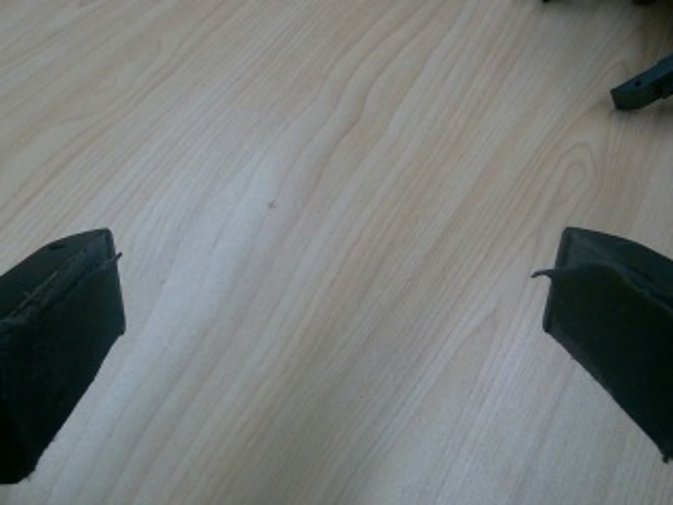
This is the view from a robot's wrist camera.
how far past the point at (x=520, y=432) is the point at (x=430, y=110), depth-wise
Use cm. 7.0
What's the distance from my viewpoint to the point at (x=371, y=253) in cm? 21.5
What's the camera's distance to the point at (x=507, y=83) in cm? 27.2
